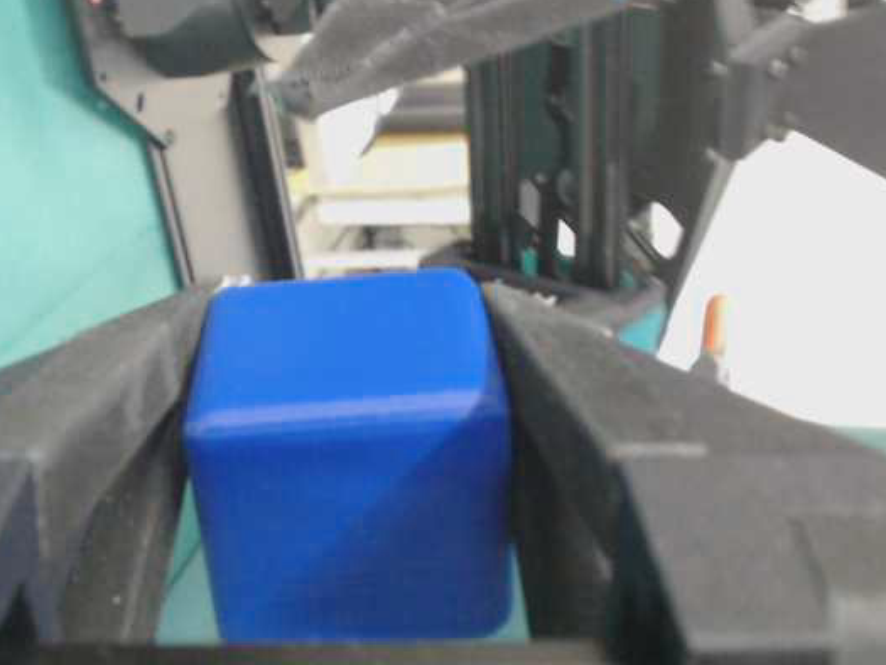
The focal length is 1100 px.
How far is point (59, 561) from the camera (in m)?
0.098
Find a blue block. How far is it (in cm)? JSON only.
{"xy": [348, 448], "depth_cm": 13.3}
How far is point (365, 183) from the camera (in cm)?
158.2
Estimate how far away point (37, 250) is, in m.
0.554
